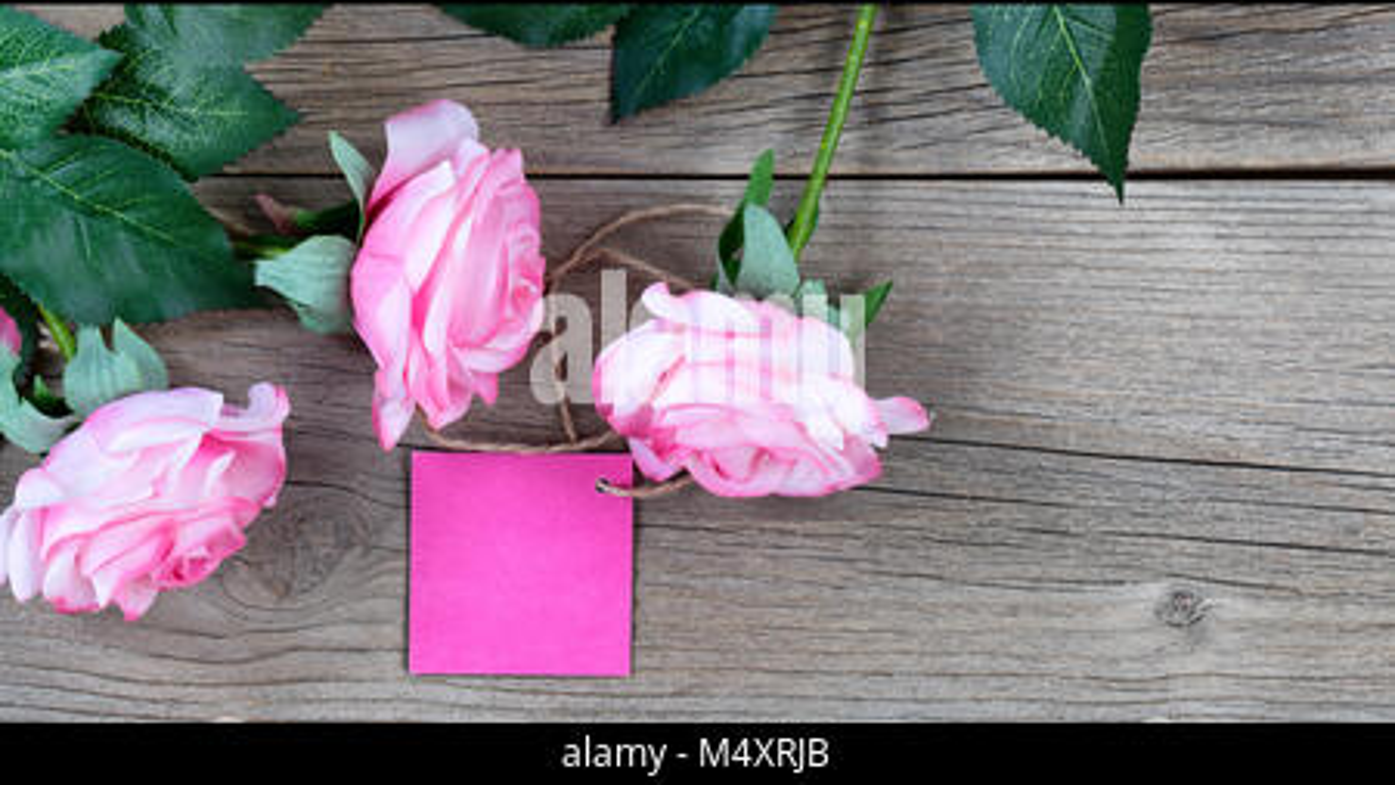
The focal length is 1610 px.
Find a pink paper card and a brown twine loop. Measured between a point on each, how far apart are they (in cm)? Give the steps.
Pink paper card: at (519, 566), depth ≈ 50.8 cm
Brown twine loop: at (556, 355), depth ≈ 50.2 cm
Offset in the image plane ≈ 6.7 cm
Depth offset = 50.8 - 50.2 = 0.6 cm
Total distance = √(offset in the image plane² + depth offset²) = √(6.7² + 0.6²) = 6.7 cm
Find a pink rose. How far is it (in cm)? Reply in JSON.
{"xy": [444, 268], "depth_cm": 43.8}
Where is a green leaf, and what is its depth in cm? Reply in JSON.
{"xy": [181, 107], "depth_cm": 47.0}
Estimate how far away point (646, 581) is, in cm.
51.1
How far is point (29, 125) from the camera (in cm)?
44.8
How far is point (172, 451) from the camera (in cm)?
44.5
